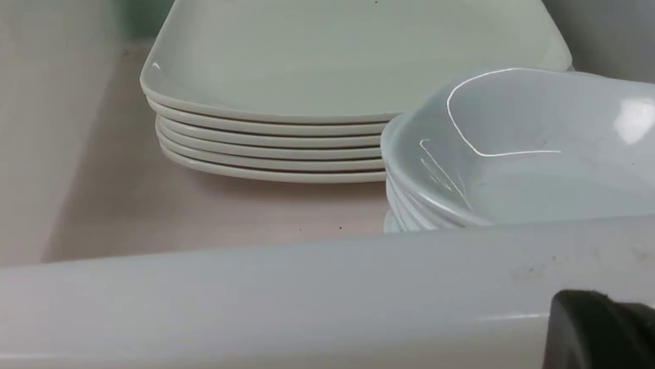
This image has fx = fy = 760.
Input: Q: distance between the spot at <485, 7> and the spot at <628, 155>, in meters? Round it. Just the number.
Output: 0.24
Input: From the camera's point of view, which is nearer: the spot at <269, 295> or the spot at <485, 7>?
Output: spot at <269, 295>
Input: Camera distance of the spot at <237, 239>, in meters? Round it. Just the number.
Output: 0.38
